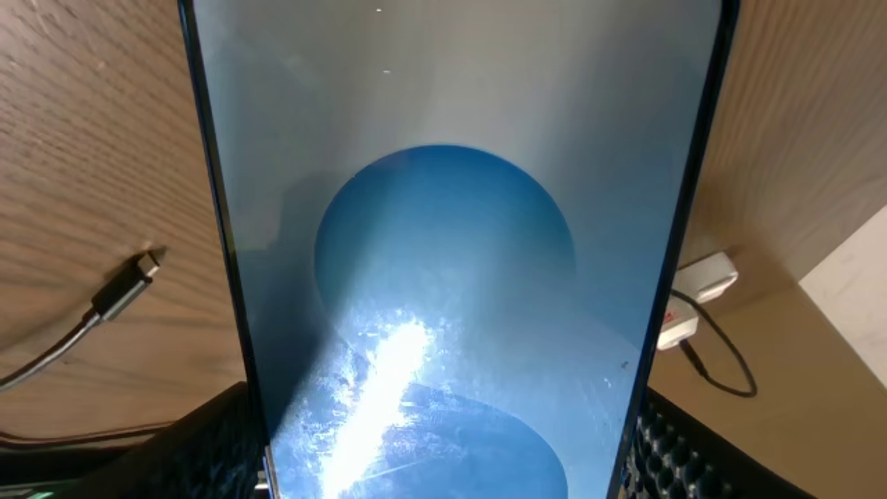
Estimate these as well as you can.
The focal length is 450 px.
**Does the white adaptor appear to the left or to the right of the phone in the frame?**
Right.

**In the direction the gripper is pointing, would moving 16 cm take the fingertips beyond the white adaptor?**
No.

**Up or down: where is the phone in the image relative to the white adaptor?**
Up.

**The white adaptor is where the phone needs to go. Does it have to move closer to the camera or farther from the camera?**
Farther.

